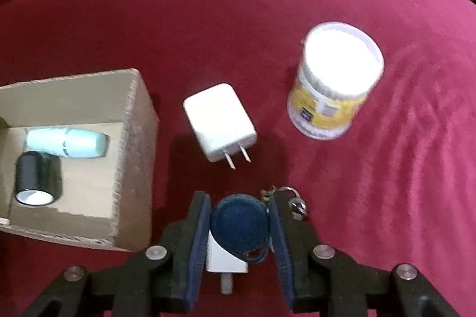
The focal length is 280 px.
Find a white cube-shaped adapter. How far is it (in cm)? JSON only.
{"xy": [221, 123], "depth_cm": 20.8}
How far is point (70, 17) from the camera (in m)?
0.31
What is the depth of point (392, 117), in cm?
23.7
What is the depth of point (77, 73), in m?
0.26
